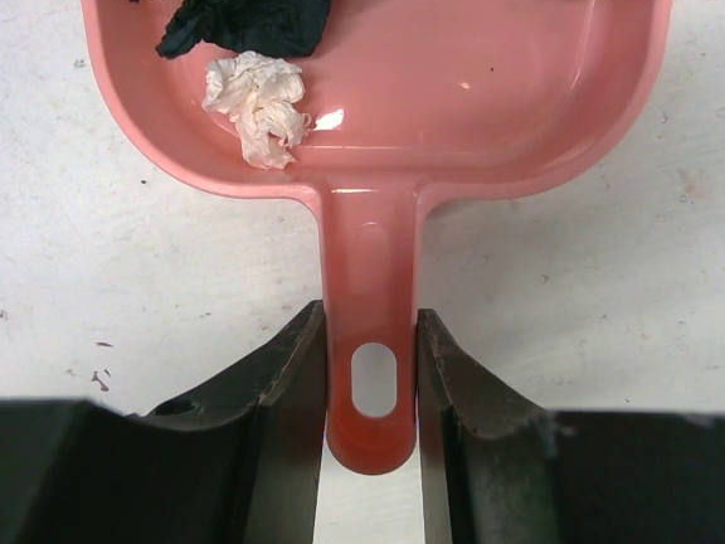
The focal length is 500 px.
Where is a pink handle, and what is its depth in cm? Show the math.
Pixel: (369, 226)
Opposite edges: (370, 189), (370, 472)
Span in pixels = 472 − 189 = 283 px
Physical span ≈ 7.9 cm
Distance = focal length × physical span ÷ span in pixels = 500 × 7.9 ÷ 283 = 14.0 cm
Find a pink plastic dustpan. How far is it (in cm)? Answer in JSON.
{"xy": [463, 78], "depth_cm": 14.3}
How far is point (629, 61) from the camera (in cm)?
12.4
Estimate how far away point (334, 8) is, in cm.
13.8
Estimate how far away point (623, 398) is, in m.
0.174
